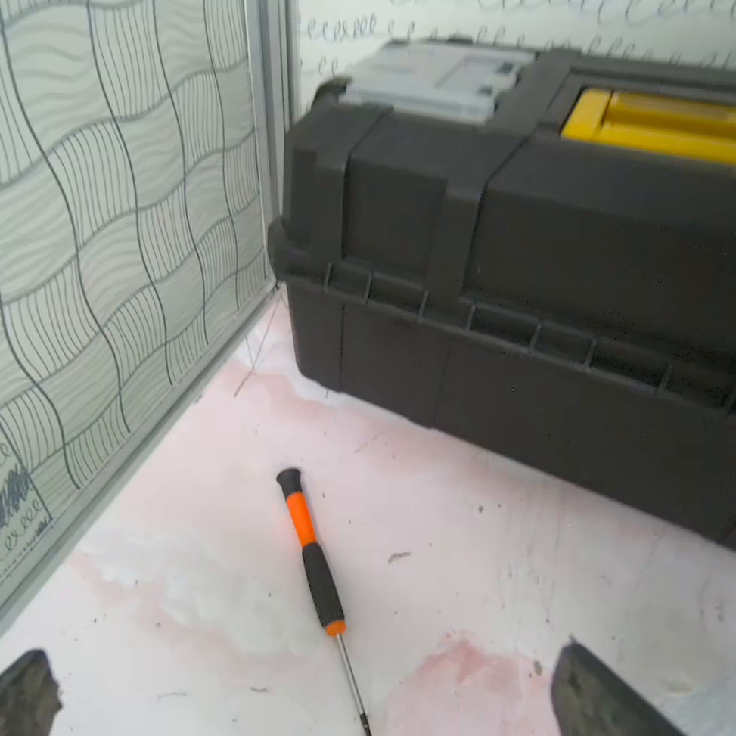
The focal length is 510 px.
Q: tool tip to the black toolbox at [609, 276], distance please
Report lengths in centimetres. Digits only.
A: 21.4
Q: Is the gap between the fingertips and the small screwdriver smaller than 40 centimetres?
A: Yes
